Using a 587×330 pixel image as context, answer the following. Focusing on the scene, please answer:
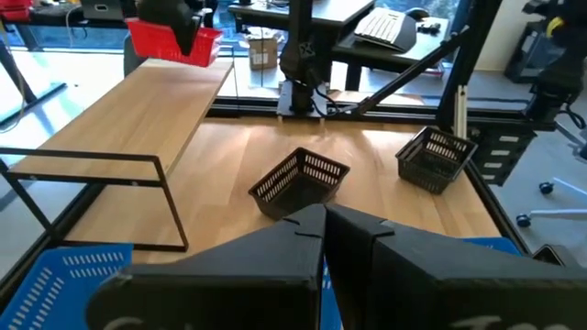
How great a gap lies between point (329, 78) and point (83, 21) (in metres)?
1.989

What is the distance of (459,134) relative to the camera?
0.717 meters

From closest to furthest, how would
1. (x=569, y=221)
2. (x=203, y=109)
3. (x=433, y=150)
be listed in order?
(x=203, y=109) → (x=433, y=150) → (x=569, y=221)

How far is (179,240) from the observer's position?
48.2 cm

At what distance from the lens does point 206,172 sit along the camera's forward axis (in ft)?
2.028

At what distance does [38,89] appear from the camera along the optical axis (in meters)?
2.996

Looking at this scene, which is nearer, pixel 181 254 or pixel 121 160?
pixel 121 160

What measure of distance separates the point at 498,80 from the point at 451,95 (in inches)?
135.59

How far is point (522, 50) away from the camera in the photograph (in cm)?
334.1

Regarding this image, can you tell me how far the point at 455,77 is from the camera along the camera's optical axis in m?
0.707

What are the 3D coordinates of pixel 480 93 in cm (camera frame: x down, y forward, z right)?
(-78.3, 311.0, 194.4)

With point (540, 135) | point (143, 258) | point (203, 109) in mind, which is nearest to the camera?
point (143, 258)

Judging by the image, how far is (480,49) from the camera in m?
0.664

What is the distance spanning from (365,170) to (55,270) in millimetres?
547

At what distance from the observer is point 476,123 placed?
78.0 cm

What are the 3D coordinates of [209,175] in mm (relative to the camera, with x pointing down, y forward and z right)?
(15, 610, -177)

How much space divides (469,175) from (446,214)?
0.151 meters

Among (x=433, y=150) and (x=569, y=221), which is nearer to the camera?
(x=433, y=150)

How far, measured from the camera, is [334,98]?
90.6 centimetres

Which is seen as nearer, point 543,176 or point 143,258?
point 143,258

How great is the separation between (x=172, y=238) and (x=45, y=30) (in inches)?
170.27

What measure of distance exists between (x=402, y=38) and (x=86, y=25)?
2.126 m

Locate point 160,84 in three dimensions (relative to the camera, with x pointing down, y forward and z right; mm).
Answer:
(-168, 597, -275)
